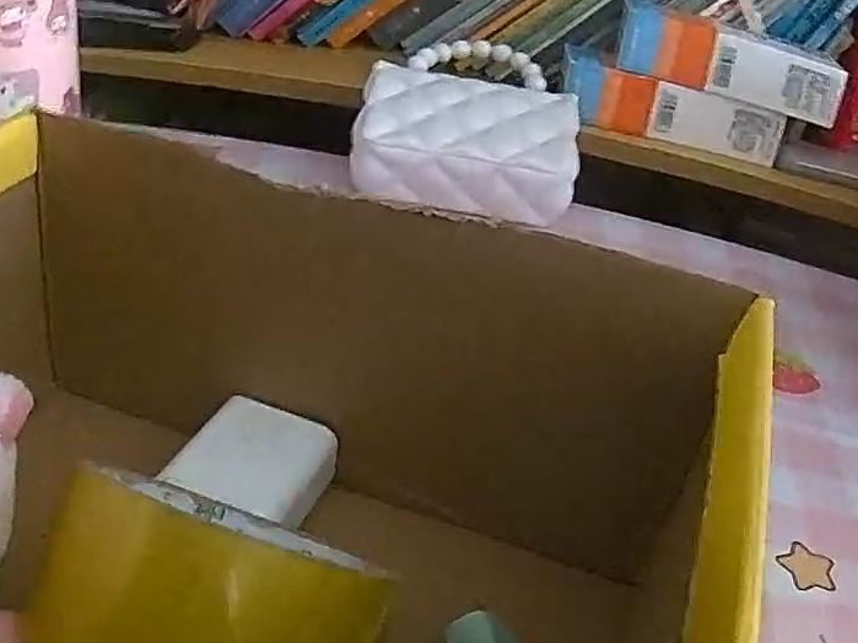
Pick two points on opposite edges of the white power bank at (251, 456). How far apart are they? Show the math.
Physical size ≈ 4.6 cm
Endpoints: (195, 435), (327, 485)
Size in pixels = sqrt((327 - 195)^2 + (485 - 435)^2) = 141 px
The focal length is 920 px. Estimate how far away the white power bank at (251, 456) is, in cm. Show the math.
Depth = focal length * physical size / size in pixels = 920 * 4.6 / 141 = 30.0 cm
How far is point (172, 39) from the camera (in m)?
0.574
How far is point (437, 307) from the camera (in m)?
0.265
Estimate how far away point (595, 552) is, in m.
0.298
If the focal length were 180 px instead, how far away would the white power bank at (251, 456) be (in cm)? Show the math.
Depth = focal length * physical size / size in pixels = 180 * 4.6 / 141 = 5.9 cm
